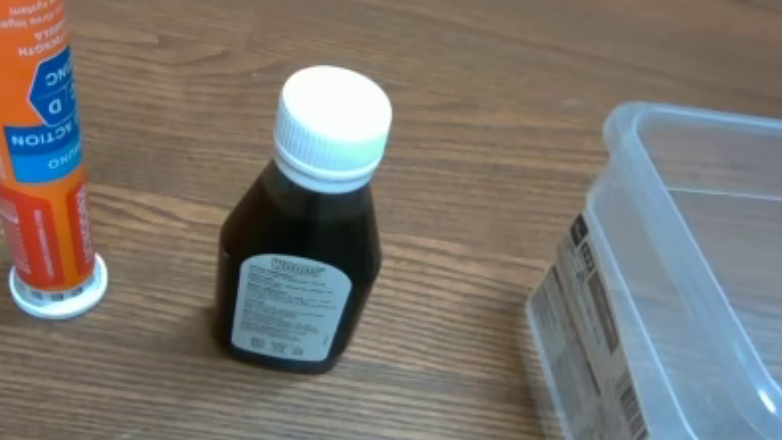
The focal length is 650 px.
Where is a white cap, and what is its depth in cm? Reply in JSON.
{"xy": [333, 123], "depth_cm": 15.9}
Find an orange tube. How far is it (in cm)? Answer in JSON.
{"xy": [22, 119], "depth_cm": 16.9}
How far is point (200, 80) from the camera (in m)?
0.337
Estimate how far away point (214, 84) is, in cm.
33.7
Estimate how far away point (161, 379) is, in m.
0.230
